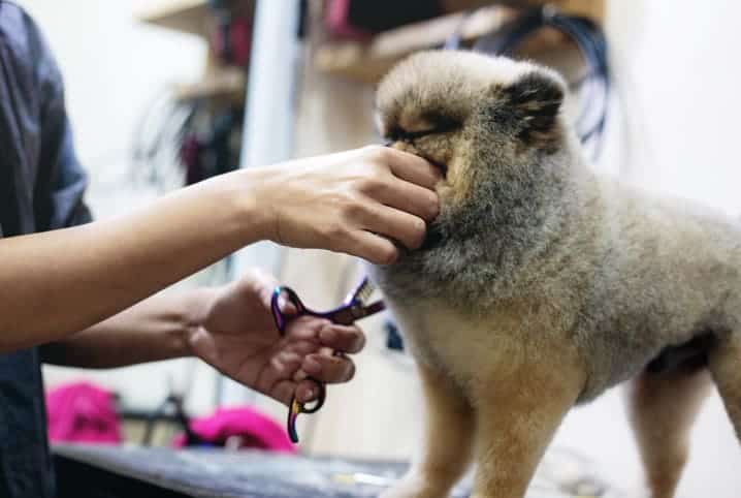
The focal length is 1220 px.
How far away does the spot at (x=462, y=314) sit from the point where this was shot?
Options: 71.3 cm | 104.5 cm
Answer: 71.3 cm
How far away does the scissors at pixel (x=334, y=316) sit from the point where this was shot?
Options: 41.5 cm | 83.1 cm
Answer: 83.1 cm
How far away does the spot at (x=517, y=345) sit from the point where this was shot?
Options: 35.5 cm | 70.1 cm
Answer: 70.1 cm
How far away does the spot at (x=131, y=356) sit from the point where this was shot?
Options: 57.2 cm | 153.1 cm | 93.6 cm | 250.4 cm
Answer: 93.6 cm
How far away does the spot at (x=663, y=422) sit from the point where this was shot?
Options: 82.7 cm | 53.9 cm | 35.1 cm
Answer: 82.7 cm
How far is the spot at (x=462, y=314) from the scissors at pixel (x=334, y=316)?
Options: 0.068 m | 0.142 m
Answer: 0.142 m
